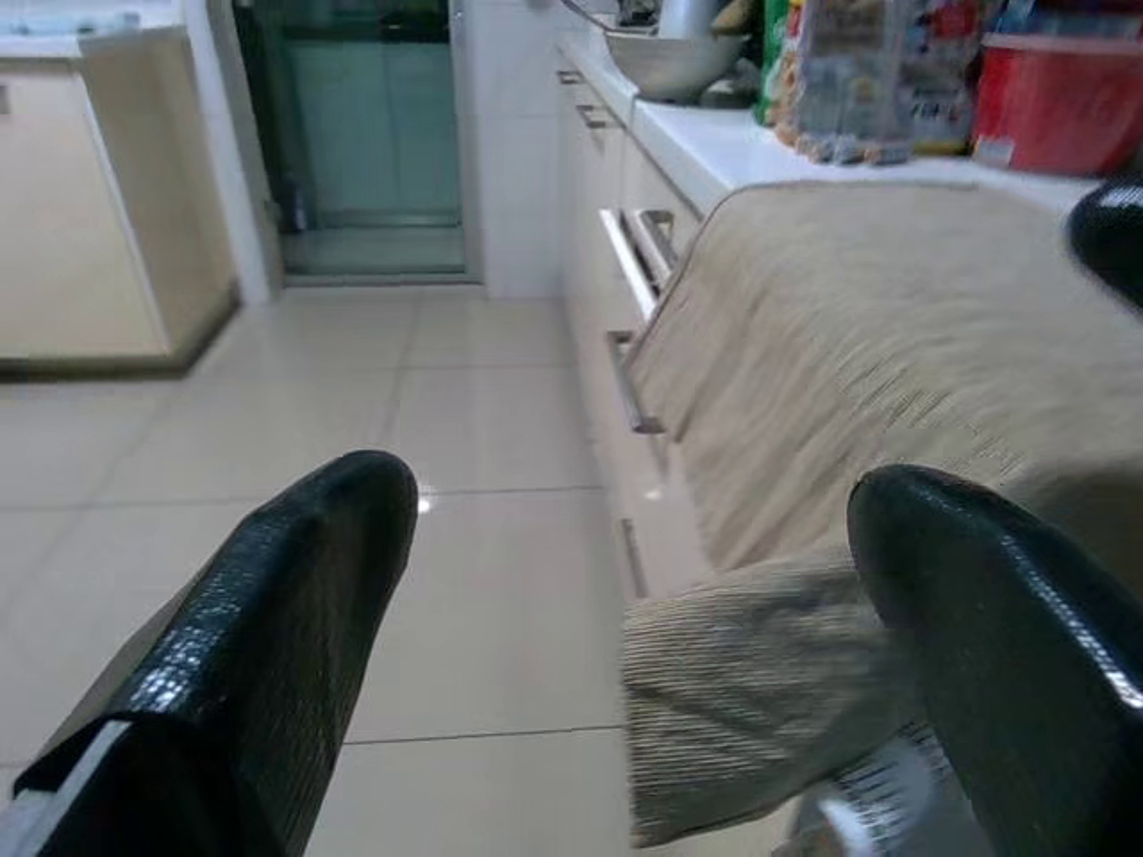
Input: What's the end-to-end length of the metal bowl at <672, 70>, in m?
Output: About 0.118 m
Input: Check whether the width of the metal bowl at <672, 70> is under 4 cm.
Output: No
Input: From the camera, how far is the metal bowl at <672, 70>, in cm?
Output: About 75.7 cm
